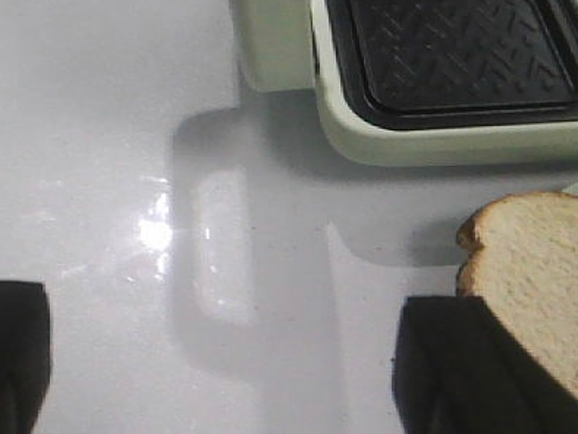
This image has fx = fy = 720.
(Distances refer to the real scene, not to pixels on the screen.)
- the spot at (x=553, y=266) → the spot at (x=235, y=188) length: 16.6 centimeters
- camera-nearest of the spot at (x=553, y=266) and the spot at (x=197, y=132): The spot at (x=553, y=266)
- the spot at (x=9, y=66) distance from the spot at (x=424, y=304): 40.0 centimeters
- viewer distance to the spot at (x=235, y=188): 40.2 centimeters
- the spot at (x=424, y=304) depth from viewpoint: 10.9 centimeters
